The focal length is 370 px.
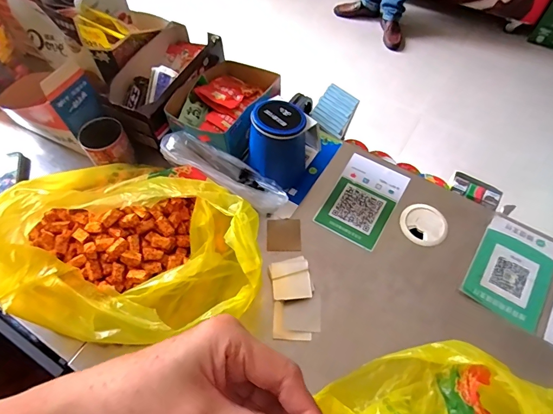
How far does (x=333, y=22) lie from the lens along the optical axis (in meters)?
2.02

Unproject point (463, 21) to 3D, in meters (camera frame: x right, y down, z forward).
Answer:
(1.036, -1.029, 2.064)

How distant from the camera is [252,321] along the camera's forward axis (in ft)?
1.72

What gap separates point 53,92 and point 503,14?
2.29 meters

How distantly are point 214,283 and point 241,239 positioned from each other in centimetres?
11.3

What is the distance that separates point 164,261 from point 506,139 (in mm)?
1791

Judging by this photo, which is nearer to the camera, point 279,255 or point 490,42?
point 279,255

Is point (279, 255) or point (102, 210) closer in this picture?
point (102, 210)

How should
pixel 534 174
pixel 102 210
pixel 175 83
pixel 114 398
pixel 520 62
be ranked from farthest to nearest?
pixel 520 62, pixel 534 174, pixel 175 83, pixel 102 210, pixel 114 398

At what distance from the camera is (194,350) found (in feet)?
0.62

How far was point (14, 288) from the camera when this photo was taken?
0.40 metres

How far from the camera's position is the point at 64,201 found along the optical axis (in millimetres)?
414

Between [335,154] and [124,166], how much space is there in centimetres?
32.5

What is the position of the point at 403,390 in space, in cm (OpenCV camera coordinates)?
(13.3, 19.1, 38.8)

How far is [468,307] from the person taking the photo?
0.49 metres

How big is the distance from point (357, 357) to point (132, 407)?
340mm

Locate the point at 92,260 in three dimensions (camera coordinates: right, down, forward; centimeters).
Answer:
(-21.7, 6.4, 44.1)

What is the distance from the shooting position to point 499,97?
1863mm

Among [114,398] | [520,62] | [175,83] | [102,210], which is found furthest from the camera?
[520,62]

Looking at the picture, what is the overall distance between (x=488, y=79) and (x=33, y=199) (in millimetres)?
2131

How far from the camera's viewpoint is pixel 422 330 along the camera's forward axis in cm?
47.6

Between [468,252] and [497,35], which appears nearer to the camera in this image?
[468,252]

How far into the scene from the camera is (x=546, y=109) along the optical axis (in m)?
1.84
